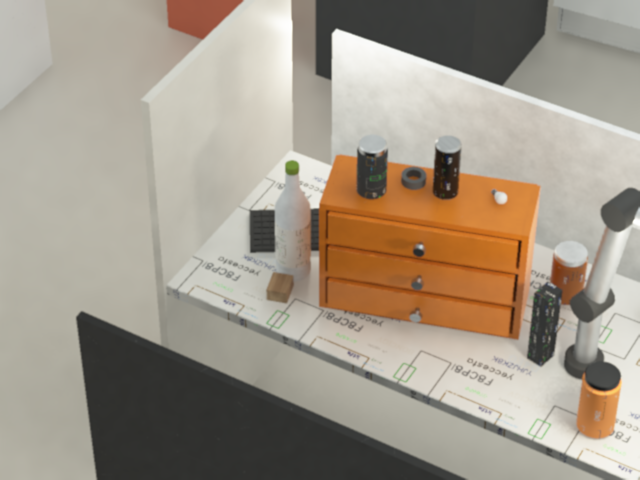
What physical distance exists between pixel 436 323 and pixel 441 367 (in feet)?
0.359

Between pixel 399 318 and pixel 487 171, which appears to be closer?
pixel 399 318

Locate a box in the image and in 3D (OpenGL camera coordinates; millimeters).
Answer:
(544, 324), at (455, -171, -3736)

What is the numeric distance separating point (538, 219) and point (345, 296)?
0.692 m

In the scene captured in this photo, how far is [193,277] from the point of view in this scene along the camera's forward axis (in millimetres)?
4014

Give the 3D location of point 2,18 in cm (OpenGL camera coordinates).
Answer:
(-90.6, 63.2, -526.6)

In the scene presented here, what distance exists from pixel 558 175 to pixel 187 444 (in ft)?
3.614

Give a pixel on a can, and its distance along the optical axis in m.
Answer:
(447, 167), 3.688 m

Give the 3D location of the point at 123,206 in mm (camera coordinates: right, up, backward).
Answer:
(-545, 93, -5120)

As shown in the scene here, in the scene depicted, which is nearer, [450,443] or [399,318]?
[399,318]

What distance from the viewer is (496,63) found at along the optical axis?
5388mm

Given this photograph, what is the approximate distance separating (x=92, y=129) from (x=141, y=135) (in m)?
0.147

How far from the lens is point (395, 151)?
14.721ft

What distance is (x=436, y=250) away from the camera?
3.742 meters

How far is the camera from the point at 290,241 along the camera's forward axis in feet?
12.874

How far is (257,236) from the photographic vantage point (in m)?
4.085

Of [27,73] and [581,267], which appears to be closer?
[581,267]

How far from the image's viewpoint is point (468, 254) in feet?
12.235

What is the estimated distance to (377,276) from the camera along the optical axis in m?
3.830
